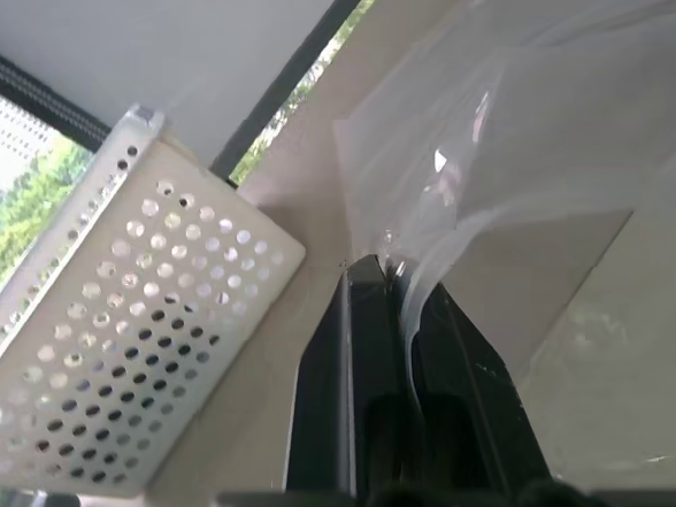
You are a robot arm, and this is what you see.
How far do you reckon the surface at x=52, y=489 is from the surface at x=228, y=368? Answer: 116 millimeters.
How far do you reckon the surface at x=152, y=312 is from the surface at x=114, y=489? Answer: 119 millimeters.
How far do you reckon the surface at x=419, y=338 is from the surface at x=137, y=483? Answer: 294 millimeters.
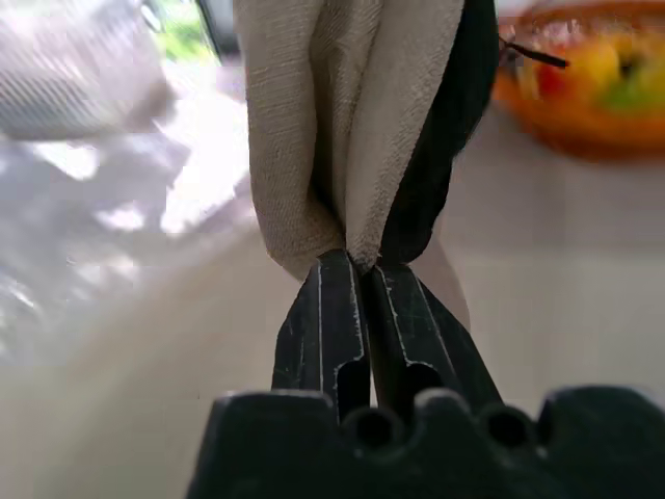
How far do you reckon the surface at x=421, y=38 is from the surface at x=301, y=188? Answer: 49 millimeters.
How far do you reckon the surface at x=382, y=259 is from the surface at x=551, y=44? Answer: 367 millimeters.
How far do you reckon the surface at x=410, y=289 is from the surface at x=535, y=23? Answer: 393 millimeters.
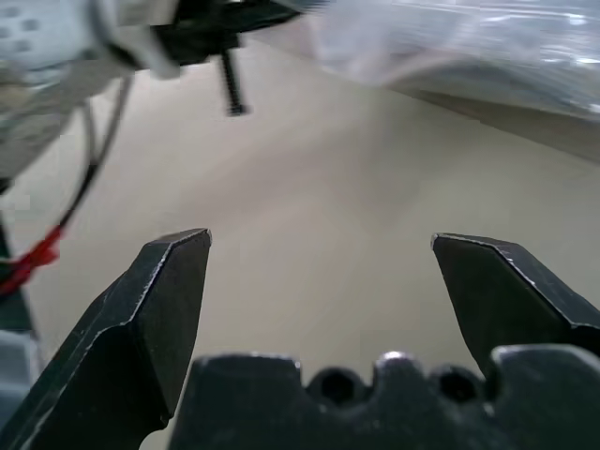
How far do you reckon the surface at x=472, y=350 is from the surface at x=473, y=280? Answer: 16 millimeters.
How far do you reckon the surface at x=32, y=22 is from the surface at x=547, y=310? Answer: 247 millimeters.
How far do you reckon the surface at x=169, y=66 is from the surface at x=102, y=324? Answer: 198 millimeters.
